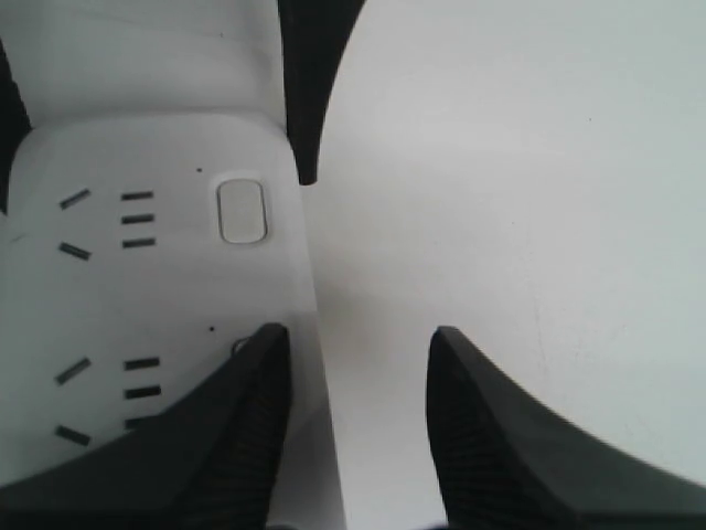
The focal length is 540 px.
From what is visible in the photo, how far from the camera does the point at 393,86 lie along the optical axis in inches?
6.94

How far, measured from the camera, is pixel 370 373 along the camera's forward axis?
0.15 metres

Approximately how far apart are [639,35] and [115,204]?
0.18 m

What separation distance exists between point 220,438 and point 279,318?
0.171ft

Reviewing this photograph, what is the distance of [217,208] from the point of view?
12.9cm

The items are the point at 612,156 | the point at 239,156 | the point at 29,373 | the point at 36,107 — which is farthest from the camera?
the point at 612,156

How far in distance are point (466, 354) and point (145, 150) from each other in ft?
0.29

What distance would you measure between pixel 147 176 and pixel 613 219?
0.454 ft

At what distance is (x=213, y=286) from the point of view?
122mm

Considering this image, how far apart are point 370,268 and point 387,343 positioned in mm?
22

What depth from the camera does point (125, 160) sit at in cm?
12.9

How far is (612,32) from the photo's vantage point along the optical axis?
19.6 centimetres

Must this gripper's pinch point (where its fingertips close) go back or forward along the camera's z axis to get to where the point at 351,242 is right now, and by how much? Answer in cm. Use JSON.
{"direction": "forward", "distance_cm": 3.8}

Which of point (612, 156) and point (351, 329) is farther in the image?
point (612, 156)

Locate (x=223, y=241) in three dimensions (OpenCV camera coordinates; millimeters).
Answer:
(-30, 0, 126)

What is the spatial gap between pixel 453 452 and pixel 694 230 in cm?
12.7

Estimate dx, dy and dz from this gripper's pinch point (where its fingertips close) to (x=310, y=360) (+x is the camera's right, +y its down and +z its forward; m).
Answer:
(-0.011, -0.007, 0.001)

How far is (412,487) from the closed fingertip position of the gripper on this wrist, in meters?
0.04

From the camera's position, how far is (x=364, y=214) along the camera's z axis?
0.16m

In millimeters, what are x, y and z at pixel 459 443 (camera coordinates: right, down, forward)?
(18, 35, 94)

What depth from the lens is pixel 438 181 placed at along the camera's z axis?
168 mm

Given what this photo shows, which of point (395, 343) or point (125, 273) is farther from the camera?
point (395, 343)

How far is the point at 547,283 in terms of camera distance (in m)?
0.16

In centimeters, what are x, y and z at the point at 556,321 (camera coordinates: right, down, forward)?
(6.0, 2.4, 16.0)

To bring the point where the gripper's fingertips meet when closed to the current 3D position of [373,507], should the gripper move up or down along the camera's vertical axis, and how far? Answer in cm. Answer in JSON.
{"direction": "down", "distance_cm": 3.3}

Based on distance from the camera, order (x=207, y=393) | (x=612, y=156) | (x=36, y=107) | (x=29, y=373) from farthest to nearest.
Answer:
(x=612, y=156), (x=36, y=107), (x=29, y=373), (x=207, y=393)

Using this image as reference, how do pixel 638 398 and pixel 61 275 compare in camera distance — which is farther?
pixel 638 398
